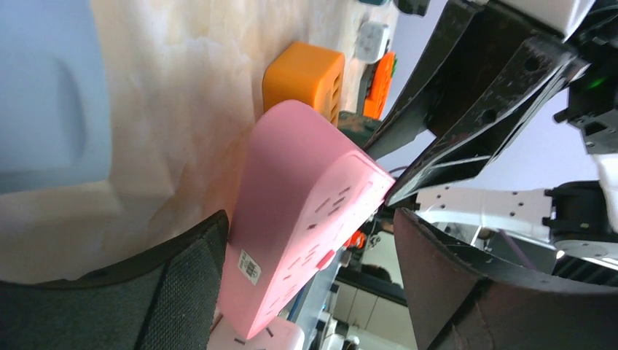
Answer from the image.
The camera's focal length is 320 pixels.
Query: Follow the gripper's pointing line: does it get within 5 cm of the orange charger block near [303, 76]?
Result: yes
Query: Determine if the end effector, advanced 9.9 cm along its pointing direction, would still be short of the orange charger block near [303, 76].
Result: no
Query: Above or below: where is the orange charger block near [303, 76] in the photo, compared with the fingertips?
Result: above
